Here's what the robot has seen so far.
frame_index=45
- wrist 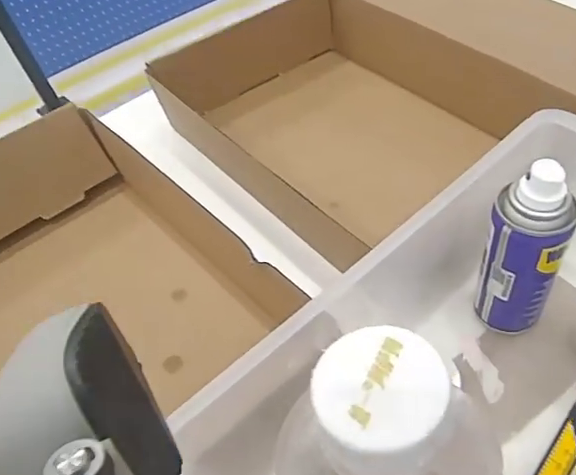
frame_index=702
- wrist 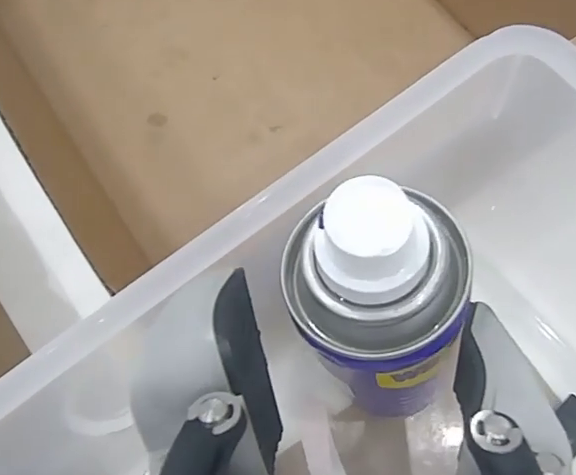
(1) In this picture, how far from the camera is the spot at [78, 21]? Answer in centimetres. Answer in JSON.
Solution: {"estimate_cm": 28.5}
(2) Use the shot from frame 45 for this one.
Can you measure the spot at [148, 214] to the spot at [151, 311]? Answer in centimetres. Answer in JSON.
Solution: {"estimate_cm": 10.4}
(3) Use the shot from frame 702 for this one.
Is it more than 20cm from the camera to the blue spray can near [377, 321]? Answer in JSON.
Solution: {"estimate": false}
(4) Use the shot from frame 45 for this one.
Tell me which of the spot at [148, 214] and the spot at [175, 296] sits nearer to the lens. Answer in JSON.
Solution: {"estimate": "spot at [175, 296]"}
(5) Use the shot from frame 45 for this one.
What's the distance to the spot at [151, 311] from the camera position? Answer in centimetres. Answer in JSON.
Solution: {"estimate_cm": 35.5}
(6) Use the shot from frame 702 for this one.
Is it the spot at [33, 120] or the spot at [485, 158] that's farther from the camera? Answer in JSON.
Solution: {"estimate": "spot at [33, 120]"}
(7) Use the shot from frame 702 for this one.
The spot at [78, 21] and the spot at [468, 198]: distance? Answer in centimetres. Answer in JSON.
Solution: {"estimate_cm": 22.7}
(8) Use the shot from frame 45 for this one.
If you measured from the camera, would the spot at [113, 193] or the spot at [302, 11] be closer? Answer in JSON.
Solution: {"estimate": "spot at [113, 193]"}
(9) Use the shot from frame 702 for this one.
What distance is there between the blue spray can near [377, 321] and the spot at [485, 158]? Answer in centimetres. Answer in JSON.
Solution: {"estimate_cm": 10.4}
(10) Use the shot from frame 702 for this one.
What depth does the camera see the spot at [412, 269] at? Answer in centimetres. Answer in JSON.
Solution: {"estimate_cm": 9.1}
